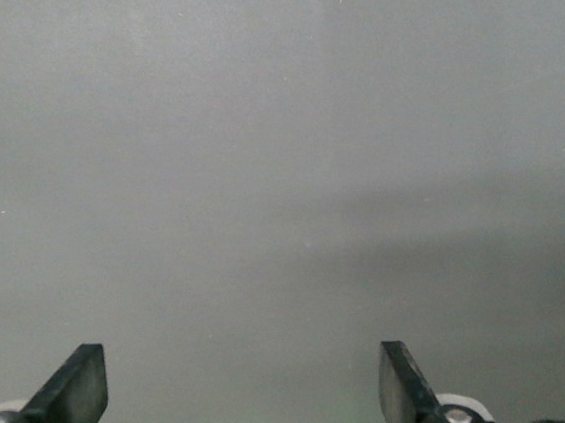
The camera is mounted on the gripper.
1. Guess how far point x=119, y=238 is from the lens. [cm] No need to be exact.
~60 cm
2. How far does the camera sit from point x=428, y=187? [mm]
~578 mm
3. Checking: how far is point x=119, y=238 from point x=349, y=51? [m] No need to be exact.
~0.37 m
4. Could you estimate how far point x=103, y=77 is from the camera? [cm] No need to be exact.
~54 cm
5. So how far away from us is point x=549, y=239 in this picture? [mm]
~596 mm
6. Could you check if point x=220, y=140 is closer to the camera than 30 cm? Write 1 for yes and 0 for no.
0
